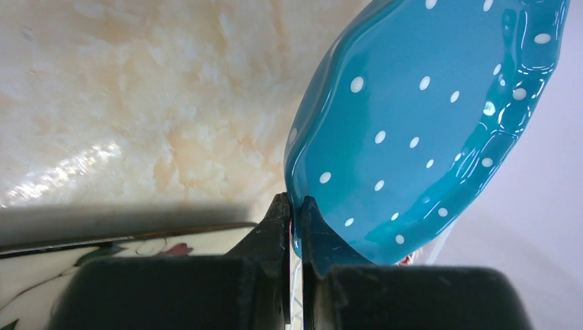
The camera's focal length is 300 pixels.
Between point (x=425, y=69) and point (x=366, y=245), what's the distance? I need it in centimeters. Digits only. 12.4
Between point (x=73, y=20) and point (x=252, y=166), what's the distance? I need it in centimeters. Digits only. 16.5
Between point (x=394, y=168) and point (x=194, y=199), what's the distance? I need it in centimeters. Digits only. 16.1
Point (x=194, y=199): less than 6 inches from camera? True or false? false
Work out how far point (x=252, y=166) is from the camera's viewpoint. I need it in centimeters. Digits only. 27.6
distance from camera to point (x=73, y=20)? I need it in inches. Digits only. 5.7
